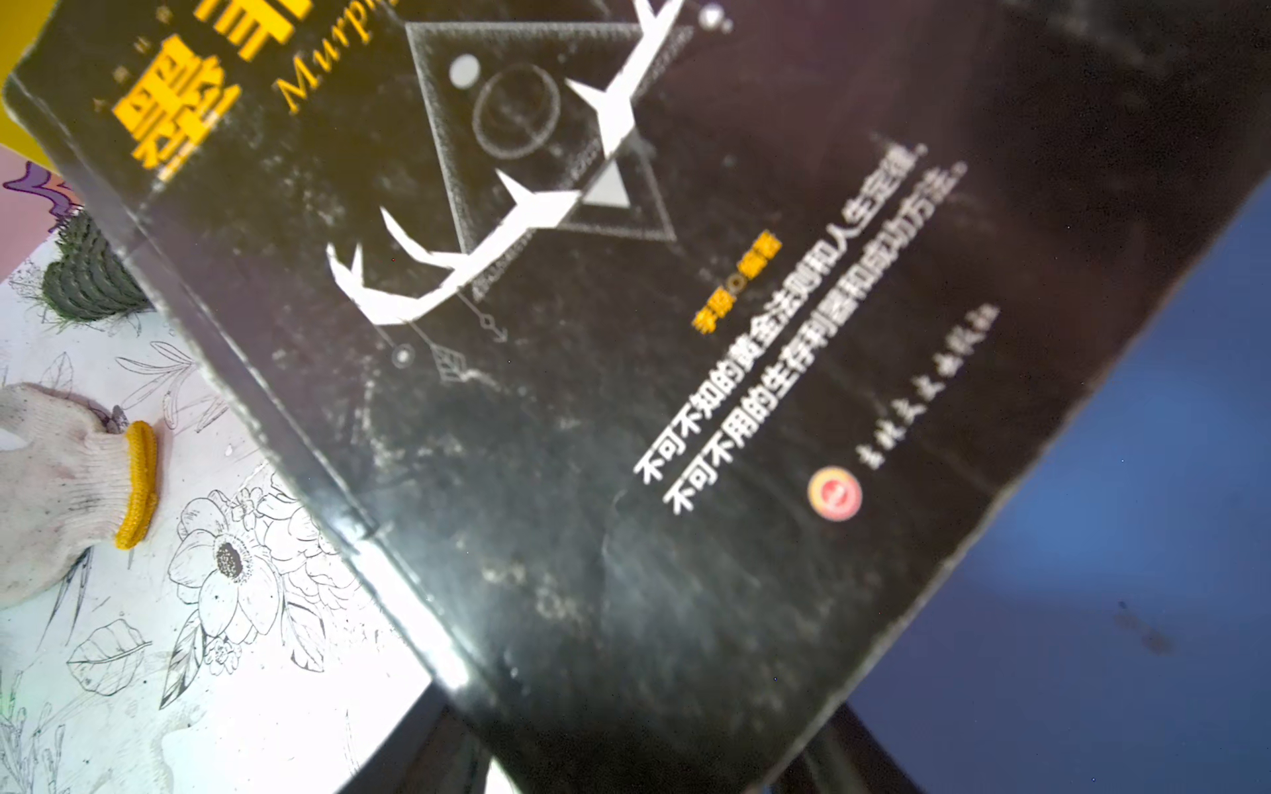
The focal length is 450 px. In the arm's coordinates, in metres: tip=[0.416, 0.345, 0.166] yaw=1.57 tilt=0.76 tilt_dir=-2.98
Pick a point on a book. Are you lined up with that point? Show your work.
Book: pixel (651, 304)
Going straight down, the gripper lands at: (619, 641)
Offset right in the picture ≈ 0.012 m
Offset up in the picture ≈ 0.053 m
Picture right, in the arm's axes = (cos(yaw), sin(yaw)) = (cos(1.57), sin(1.57)) = (0.001, 1.000)
Picture up, in the arm's axes = (-sin(yaw), cos(yaw)) = (-1.000, 0.001)
Move = offset right × picture right + offset up × picture up = 0.012 × (0.001, 1.000) + 0.053 × (-1.000, 0.001) = (-0.053, 0.012) m
Goal = tip + move = (0.416, 0.345) + (-0.053, 0.012) = (0.363, 0.357) m
Length of the move = √((-0.053)² + 0.012²) = 0.054 m
Lined up (within 0.02 m)? 0.054 ≥ 0.02, so no
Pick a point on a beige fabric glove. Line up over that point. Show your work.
Beige fabric glove: pixel (108, 489)
Going straight down, the gripper lands at: (619, 641)
Offset right in the picture ≈ -0.360 m
Offset up in the picture ≈ 0.045 m
Picture right, in the arm's axes = (cos(yaw), sin(yaw)) = (cos(1.57), sin(1.57)) = (0.001, 1.000)
Picture up, in the arm's axes = (-sin(yaw), cos(yaw)) = (-1.000, 0.001)
Move = offset right × picture right + offset up × picture up = -0.360 × (0.001, 1.000) + 0.045 × (-1.000, 0.001) = (-0.045, -0.360) m
Goal = tip + move = (0.416, 0.345) + (-0.045, -0.360) = (0.371, -0.015) m
Length of the move = √((-0.045)² + (-0.360)²) = 0.363 m
Lined up already (within 0.02 m)? 0.363 ≥ 0.02, so no
